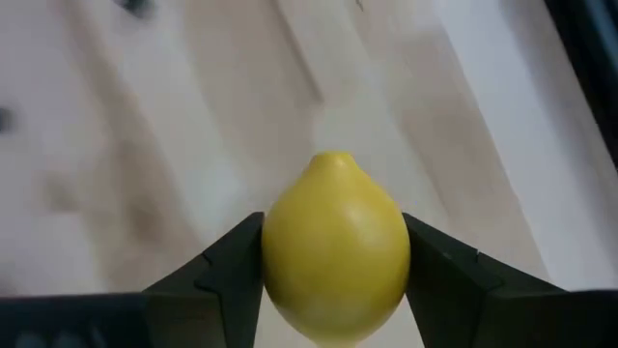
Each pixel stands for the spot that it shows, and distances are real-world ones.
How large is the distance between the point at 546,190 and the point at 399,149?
0.083 m

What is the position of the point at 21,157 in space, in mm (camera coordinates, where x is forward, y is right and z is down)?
(180, -165, -10)

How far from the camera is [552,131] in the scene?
17.1 centimetres

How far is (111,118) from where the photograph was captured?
0.584ft

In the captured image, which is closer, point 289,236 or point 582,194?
point 289,236

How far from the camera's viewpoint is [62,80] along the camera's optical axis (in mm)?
180

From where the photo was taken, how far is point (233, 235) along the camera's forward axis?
0.275 feet

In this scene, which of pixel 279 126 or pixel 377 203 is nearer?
pixel 377 203

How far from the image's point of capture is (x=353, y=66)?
0.175m

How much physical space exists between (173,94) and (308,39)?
82 millimetres

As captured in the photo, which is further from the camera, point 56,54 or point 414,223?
point 56,54

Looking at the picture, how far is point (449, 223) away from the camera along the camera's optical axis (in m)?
0.170

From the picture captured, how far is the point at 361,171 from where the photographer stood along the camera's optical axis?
89 mm

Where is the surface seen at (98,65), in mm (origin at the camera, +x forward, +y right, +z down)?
(179, -119, -62)

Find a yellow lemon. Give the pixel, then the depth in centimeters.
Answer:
(332, 246), 7.5 centimeters

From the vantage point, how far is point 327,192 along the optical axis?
0.081 meters

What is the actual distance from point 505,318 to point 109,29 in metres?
0.222
